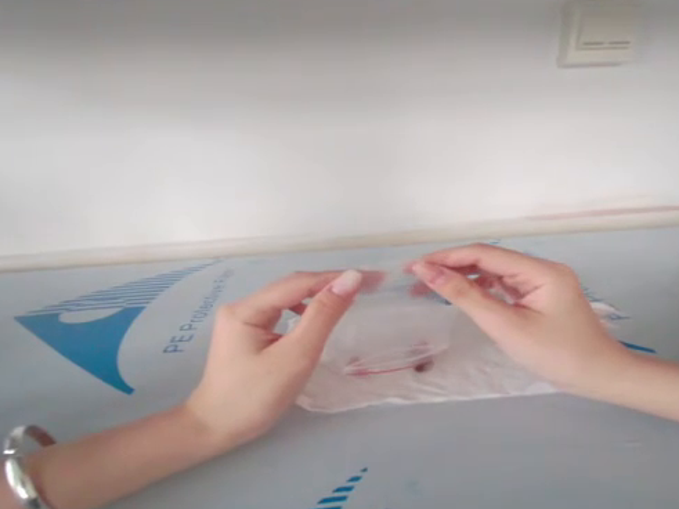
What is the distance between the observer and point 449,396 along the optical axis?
250 mm

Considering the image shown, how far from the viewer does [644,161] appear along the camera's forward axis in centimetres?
61.5

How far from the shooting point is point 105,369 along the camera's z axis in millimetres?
321

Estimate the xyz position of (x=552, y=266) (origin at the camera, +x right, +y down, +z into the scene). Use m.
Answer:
(0.106, 0.008, 0.213)

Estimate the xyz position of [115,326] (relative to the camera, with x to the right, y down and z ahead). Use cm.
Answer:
(-19.1, 8.3, 39.2)

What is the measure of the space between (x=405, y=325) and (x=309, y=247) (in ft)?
1.034

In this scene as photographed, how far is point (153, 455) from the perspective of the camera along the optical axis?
197 millimetres

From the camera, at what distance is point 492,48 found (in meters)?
0.561

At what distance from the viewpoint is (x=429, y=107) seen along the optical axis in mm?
585

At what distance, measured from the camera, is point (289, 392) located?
0.684ft

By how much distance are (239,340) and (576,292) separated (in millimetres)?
165

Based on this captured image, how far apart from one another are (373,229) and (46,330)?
0.399 meters

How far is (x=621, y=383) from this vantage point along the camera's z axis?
0.629ft

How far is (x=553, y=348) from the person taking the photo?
0.202 m

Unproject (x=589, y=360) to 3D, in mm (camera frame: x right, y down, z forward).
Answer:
(118, 67, 197)
